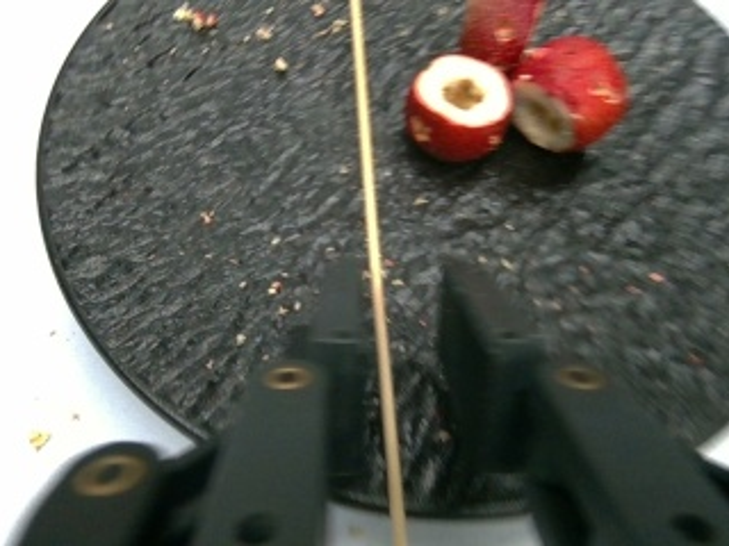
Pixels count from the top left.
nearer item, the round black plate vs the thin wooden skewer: the thin wooden skewer
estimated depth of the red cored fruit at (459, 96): 13.9 cm
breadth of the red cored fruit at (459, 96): 2.8 cm
